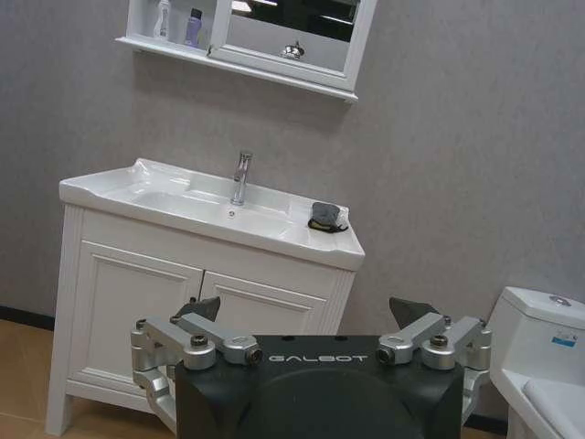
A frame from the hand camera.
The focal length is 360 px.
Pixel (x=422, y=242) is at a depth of 1.3 metres.
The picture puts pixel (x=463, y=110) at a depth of 1.2 metres.
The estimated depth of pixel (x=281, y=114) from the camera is 1.2 metres.
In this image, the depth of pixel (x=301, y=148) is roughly 1.3 metres.
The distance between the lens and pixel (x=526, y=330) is 1.2 metres.
